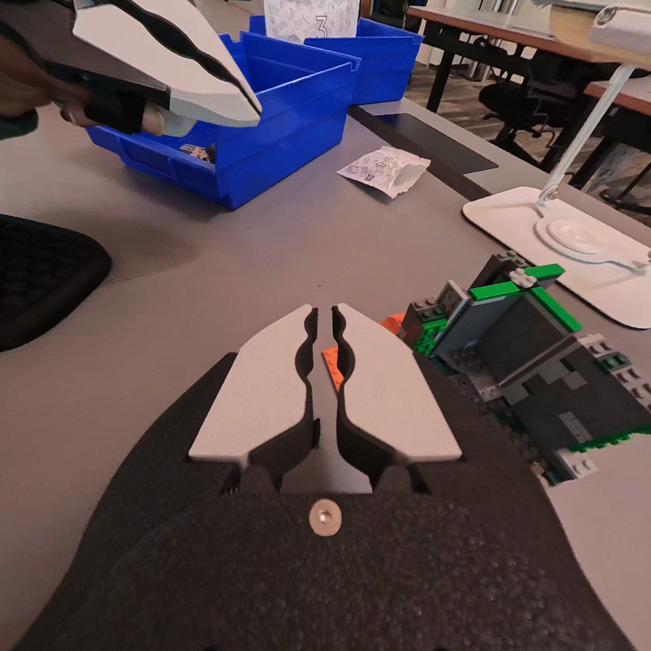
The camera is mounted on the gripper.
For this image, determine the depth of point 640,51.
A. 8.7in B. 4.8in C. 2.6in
A
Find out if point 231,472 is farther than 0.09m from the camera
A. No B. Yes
A
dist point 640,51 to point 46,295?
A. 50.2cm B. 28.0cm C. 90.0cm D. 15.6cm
A
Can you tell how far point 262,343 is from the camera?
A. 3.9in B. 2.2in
A
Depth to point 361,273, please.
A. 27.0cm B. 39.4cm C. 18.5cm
A
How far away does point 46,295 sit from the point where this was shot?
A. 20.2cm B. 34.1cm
A
